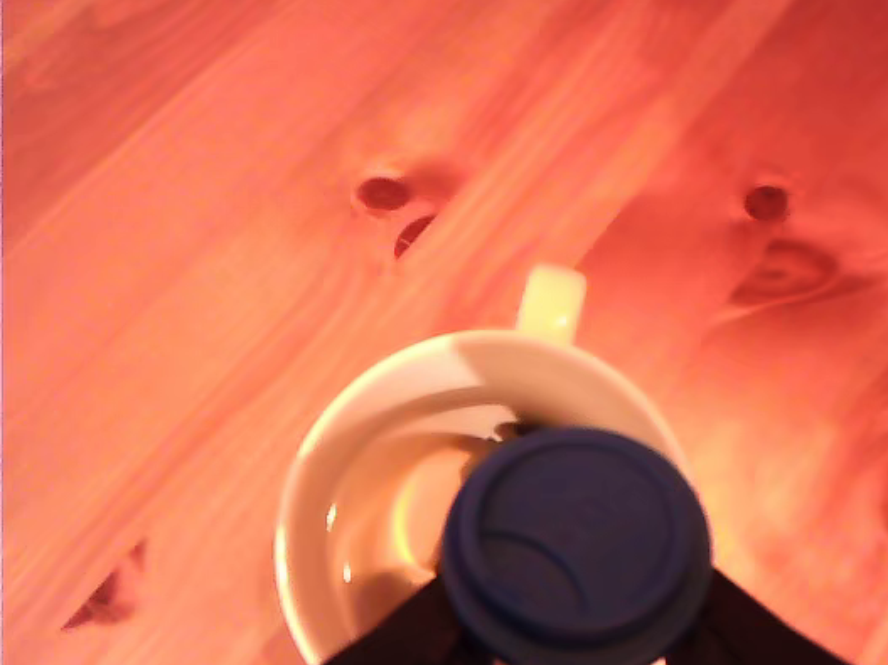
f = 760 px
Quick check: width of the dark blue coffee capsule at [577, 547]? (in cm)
3.5cm

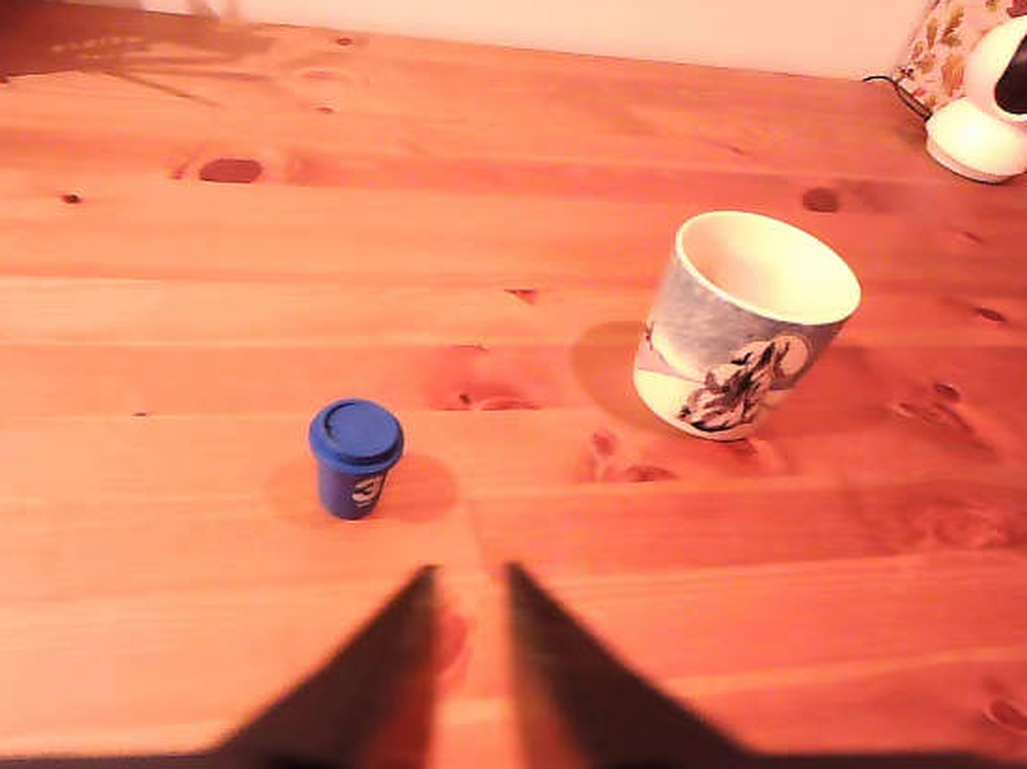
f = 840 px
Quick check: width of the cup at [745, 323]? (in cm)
7.4cm

